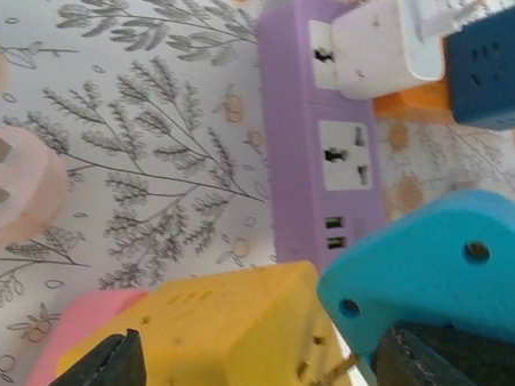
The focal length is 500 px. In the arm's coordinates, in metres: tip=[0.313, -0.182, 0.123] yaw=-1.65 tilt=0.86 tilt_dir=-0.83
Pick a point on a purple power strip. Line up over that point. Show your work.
Purple power strip: at (321, 125)
Going straight down, the gripper lands at: (197, 342)
Gap right in the image ≈ 0.104 m
Gap up in the image ≈ 0.080 m
Image right, in the arm's axes = (cos(yaw), sin(yaw)) = (cos(-1.65), sin(-1.65)) = (-0.079, -0.997)
Image up, in the arm's axes = (-sin(yaw), cos(yaw)) = (0.997, -0.079)
Move = gap right × image right + gap up × image up = 0.104 × (-0.079, -0.997) + 0.080 × (0.997, -0.079) = (0.072, -0.110) m
Target = tip + move = (0.313, -0.182) + (0.072, -0.110) = (0.385, -0.292) m
Distance to move = √(0.072² + (-0.110)²) = 0.131 m
Lined up before moving (within 0.02 m)? 0.131 ≥ 0.02, so no
